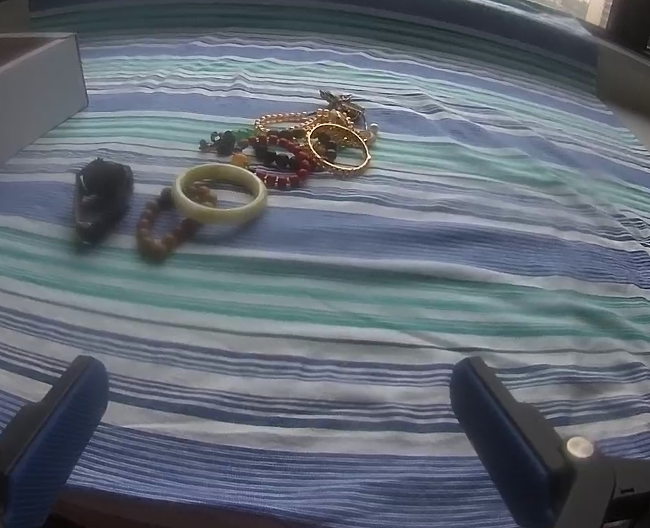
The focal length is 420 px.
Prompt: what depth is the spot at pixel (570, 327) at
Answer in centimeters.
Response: Roughly 28.0 centimeters from the viewpoint.

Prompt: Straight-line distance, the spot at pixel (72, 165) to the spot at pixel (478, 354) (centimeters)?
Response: Best guess: 39.4 centimeters.

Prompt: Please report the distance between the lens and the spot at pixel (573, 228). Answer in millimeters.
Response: The spot at pixel (573, 228) sits about 368 millimeters away.

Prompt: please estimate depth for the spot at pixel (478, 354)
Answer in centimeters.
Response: Somewhere near 26.0 centimeters.

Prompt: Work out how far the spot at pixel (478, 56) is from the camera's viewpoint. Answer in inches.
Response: About 27.4 inches.

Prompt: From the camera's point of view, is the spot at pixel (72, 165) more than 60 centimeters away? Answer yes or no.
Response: no

